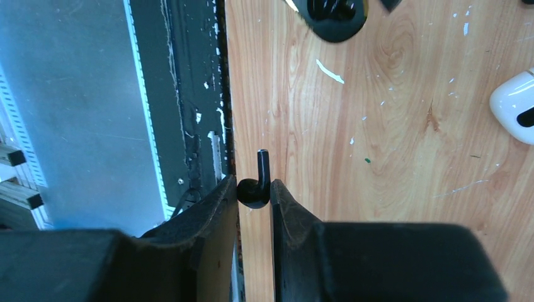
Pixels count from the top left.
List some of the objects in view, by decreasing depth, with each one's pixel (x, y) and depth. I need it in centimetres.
1. black glossy object: [254, 194], 13.6 cm
2. black glossy object: [332, 21], 9.7 cm

